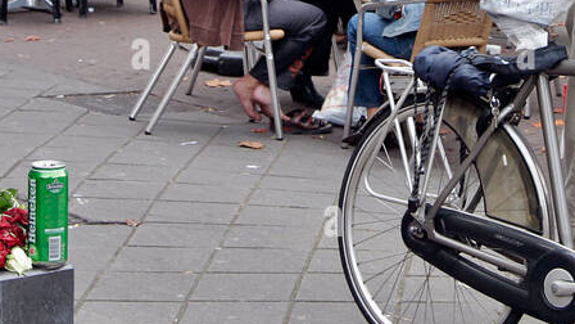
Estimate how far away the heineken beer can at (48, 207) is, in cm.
361.9
